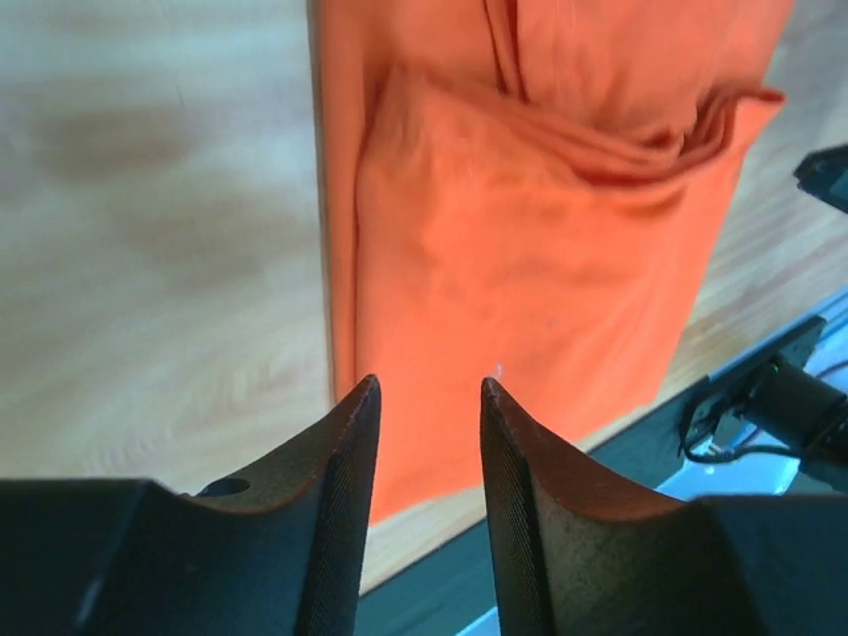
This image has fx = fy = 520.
The orange cloth at pixel <534, 155> lies roughly 0.082 m from the fingertips.
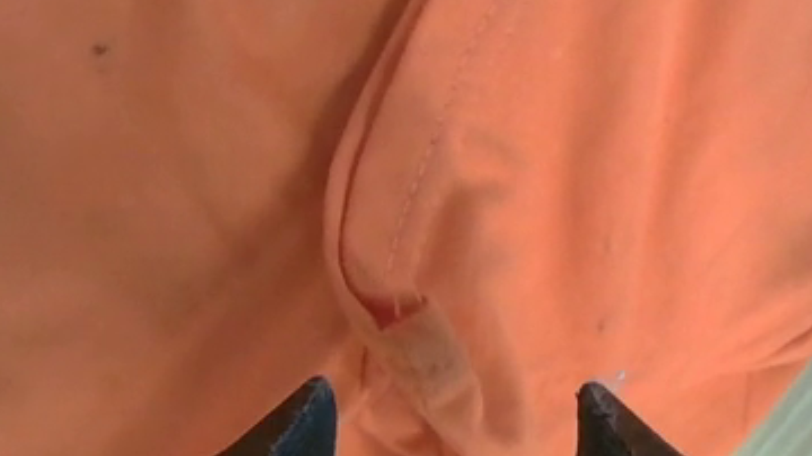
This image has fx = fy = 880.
The orange cloth at pixel <481, 77> lies roughly 0.065 m from the fingertips.
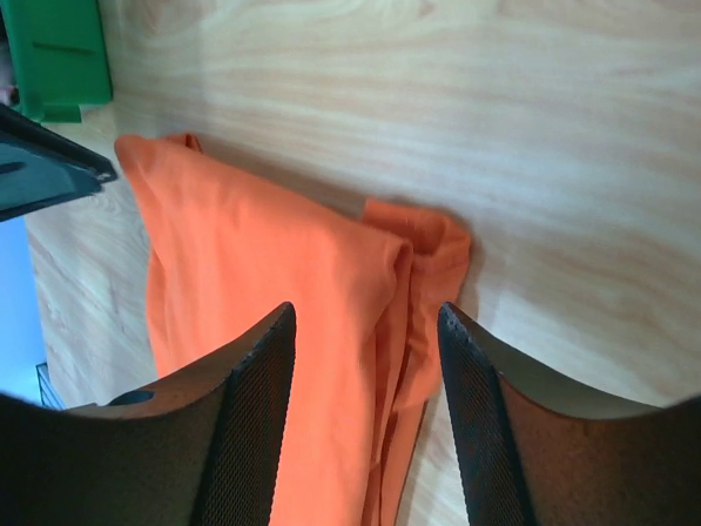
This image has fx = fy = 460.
The orange cloth at pixel <241, 245> lies roughly 0.081 m from the fingertips.
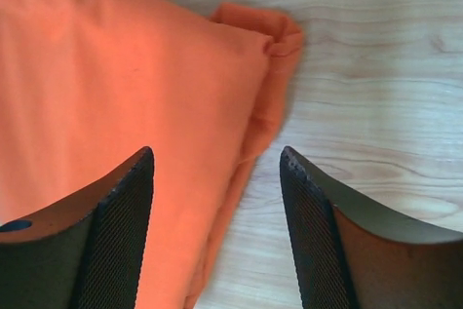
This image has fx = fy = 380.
The orange cloth at pixel <78, 70> lies roughly 0.101 m from the fingertips.
